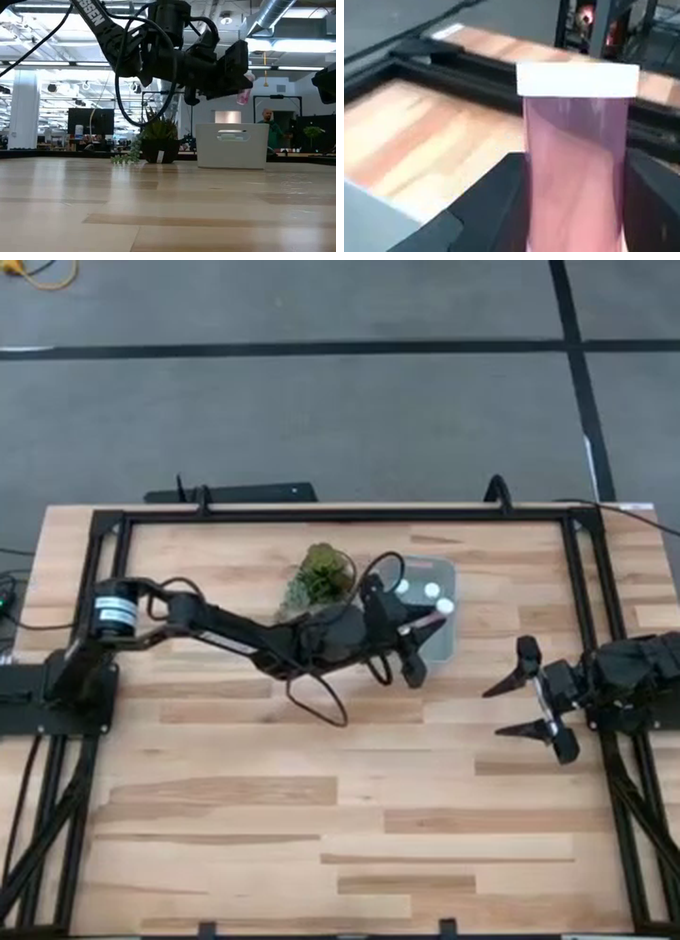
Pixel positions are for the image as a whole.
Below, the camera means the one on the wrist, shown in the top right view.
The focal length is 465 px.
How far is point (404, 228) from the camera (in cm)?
20.9
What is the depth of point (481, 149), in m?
0.391
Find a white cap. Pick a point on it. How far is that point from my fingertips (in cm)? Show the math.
Where the fingertips would meet: pixel (578, 172), depth ≈ 11.0 cm
White cap: pixel (576, 79), depth ≈ 9.4 cm
Ahead = object depth - fingertip depth = 9.4 - 11.0 = -1.6 cm
Right of the fingertips ≈ -0.2 cm
Down from the fingertips ≈ -2.1 cm
Total distance = √(ahead² + right² + down²) = √((-1.6)² + (-0.2)² + (-2.1)²) = 2.6 cm
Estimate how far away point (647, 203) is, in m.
0.083
